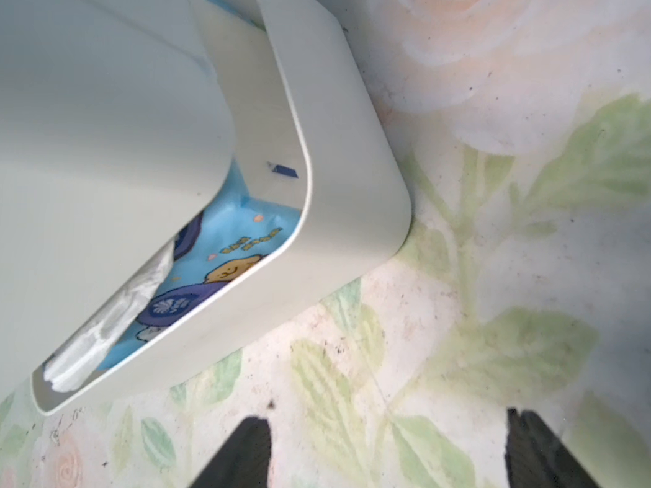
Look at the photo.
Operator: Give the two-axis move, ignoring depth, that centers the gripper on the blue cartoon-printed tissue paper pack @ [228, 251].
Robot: left by 0.049 m; up by 0.011 m
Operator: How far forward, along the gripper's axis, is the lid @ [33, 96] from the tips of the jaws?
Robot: 0.008 m
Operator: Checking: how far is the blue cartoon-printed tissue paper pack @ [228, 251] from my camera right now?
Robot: 0.136 m
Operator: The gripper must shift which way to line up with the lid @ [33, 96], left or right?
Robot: left
